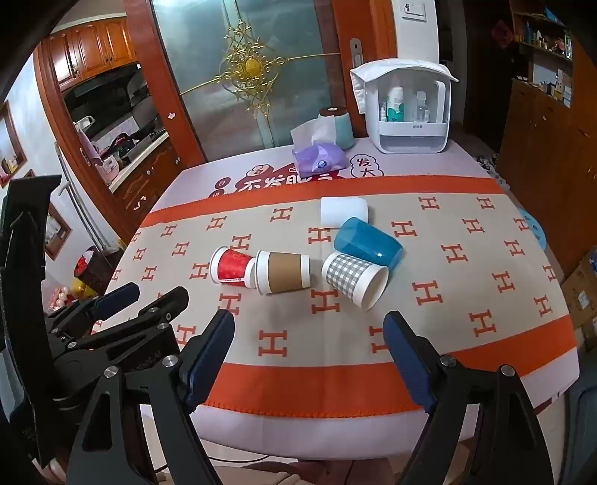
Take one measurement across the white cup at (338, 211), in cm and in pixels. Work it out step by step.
True size ≈ 9.6 cm
Endpoints: (320, 212), (368, 211)
Size in pixels = √((368 - 320)² + (212 - 211)²) = 48 px
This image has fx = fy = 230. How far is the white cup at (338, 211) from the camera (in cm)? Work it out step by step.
Distance from the camera = focal length × true size / size in pixels = 230 × 9.6 / 48 = 46.0 cm
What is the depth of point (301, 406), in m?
0.275
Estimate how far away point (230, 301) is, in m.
0.407
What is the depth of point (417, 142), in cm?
62.6
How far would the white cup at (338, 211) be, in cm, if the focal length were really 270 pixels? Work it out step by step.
Distance from the camera = focal length × true size / size in pixels = 270 × 9.6 / 48 = 54.0 cm
